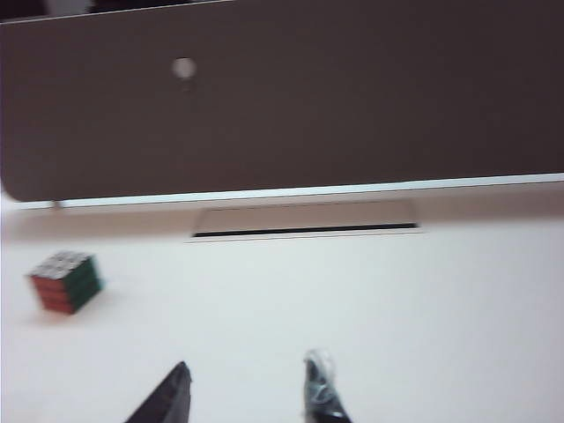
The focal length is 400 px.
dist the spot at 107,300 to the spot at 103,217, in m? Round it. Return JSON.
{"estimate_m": 0.27}
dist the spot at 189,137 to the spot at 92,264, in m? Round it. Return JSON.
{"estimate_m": 0.28}
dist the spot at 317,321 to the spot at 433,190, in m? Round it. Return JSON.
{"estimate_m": 0.40}
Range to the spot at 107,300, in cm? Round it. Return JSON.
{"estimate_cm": 55}
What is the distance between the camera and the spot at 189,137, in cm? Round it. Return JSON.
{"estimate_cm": 72}
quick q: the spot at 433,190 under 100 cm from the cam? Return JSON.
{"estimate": true}
